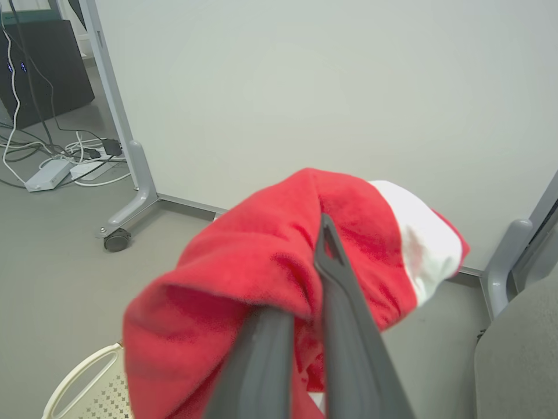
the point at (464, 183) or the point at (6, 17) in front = The point at (464, 183)
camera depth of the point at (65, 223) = 91 cm
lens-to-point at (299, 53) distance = 51 cm
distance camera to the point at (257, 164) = 69 cm
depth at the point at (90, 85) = 184 cm
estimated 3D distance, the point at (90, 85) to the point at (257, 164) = 172 cm
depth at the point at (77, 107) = 178 cm
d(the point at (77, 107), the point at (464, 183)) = 208 cm
